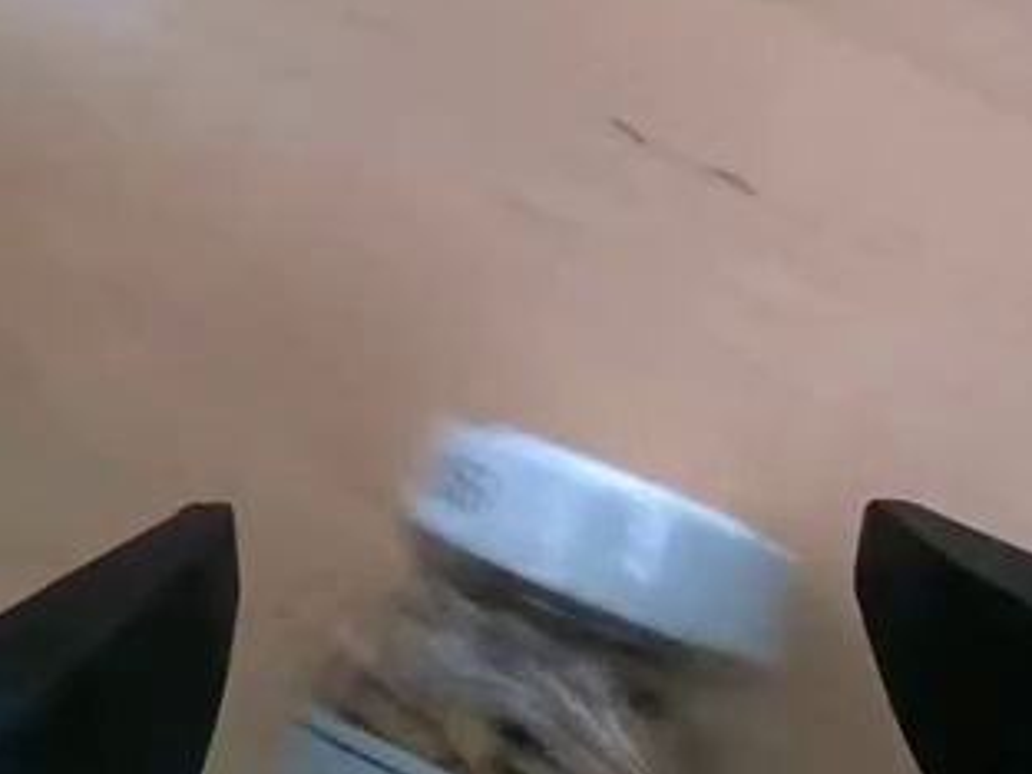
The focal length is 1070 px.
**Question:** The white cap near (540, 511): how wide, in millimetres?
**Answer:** 13

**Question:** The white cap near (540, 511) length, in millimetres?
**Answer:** 40

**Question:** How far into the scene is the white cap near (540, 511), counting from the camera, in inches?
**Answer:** 4.2

